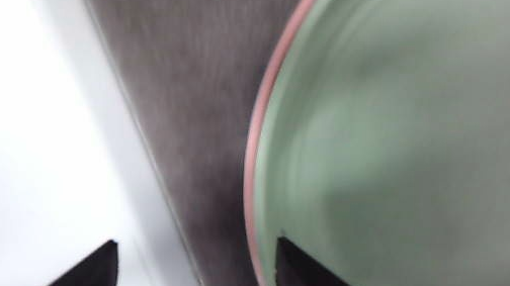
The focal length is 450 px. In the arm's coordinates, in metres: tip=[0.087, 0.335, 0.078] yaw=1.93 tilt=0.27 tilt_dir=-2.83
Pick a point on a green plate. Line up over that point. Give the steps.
Green plate: at (383, 174)
Where the gripper would land: (196, 207)
Gap right in the image: about 0.070 m
Gap up in the image: about 0.014 m
Image right, in the arm's axes = (cos(yaw), sin(yaw)) = (cos(1.93), sin(1.93)) = (-0.352, 0.936)
Image up, in the arm's axes = (-sin(yaw), cos(yaw)) = (-0.936, -0.352)
Move = gap right * image right + gap up * image up = 0.070 * (-0.352, 0.936) + 0.014 * (-0.936, -0.352) = (-0.038, 0.061) m
New position = tip + move = (0.087, 0.335) + (-0.038, 0.061) = (0.049, 0.396) m
Length of the move = sqrt((-0.038)^2 + 0.061^2) = 0.072 m
Lined up already (within 0.02 m)? 0.072 >= 0.02, so no
